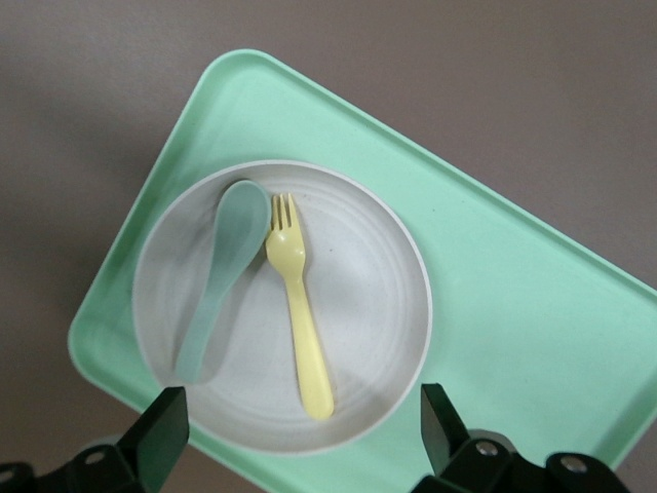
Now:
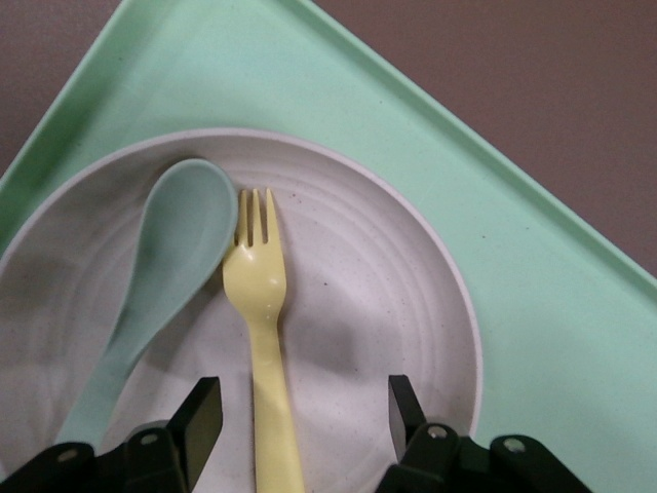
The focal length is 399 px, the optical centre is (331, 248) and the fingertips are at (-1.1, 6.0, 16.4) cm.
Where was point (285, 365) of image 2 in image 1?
[310, 303]
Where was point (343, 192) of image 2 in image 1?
[335, 190]
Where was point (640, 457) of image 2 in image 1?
[563, 354]
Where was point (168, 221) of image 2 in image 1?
[231, 220]
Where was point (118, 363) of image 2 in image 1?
[210, 306]
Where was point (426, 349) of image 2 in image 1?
[400, 287]
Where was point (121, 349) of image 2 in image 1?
[211, 297]
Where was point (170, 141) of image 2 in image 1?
[227, 172]
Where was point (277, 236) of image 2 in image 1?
[297, 222]
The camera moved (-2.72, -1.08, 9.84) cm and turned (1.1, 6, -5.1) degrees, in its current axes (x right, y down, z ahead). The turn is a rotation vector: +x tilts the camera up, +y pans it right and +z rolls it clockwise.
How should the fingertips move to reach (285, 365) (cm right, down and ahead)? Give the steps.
Match in image 1: (310, 303)
Lens distortion: small
Corrected for the turn = (310, 303) rotated by (-1.1, -6, 5.1) degrees = (262, 308)
Parallax in y = 308 − 365 = -57 px
Pixels from centre = 308 − 248 = 60 px
Depth = (focal length × move down − pixels from centre × move ahead) ÷ parallax = (399 × (-1.08) − 60 × 9.84) ÷ (-57) = (-430.92 − 590.4) ÷ (-57) = -1021.32 ÷ (-57) = 17.9 cm
Right of the camera = (x − centre x) × depth ÷ focal length = (285 − 331) × 17.9 ÷ 399 = -2.1 cm
Down from the camera = (y − centre y) × depth ÷ focal length = (365 − 248) × 17.9 ÷ 399 = 5.2 cm
From the fingertips = (right, down, depth) − fingertips = (-2.1, 5.2, 17.9) − (-1.1, 6.0, 16.4) = (-1.0, -0.8, 1.5) cm
Would the fingertips close on that exact spot? no
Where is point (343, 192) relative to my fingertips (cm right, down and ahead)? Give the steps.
Match in image 1: (335, 190)
Lens distortion: small
Corrected for the turn = (335, 190) rotated by (-1.1, -6, 5.1) degrees = (298, 196)
Parallax in x = 298 − 343 = -45 px
Pixels from centre = 298 − 331 = -33 px
Depth = (focal length × move right − pixels from centre × move ahead) ÷ parallax = (399 × (-2.72) − (-33) × 9.84) ÷ (-45) = (-1085.28 − (-324.72)) ÷ (-45) = -760.56 ÷ (-45) = 16.9 cm
Right of the camera = (x − centre x) × depth ÷ focal length = (343 − 331) × 16.9 ÷ 399 = 0.5 cm
Down from the camera = (y − centre y) × depth ÷ focal length = (192 − 248) × 16.9 ÷ 399 = -2.4 cm
From the fingertips = (right, down, depth) − fingertips = (0.5, -2.4, 16.9) − (-1.1, 6.0, 16.4) = (1.6, -8.4, 0.5) cm
Would the fingertips close on that exact spot? no
